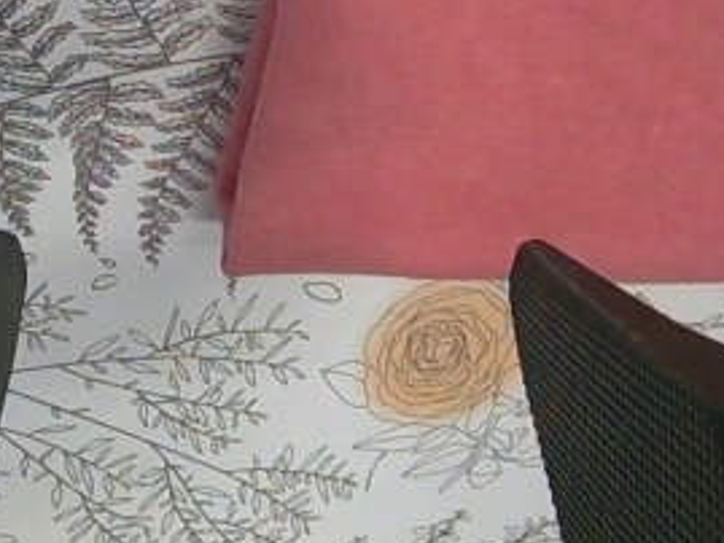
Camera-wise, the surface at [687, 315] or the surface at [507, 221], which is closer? the surface at [507, 221]
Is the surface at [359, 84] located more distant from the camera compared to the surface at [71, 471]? no
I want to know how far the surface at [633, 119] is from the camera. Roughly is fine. around 21 cm
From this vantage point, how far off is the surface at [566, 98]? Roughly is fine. around 20 cm
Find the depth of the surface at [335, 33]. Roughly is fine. around 18 cm
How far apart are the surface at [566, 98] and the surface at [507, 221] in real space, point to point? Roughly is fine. around 3 cm
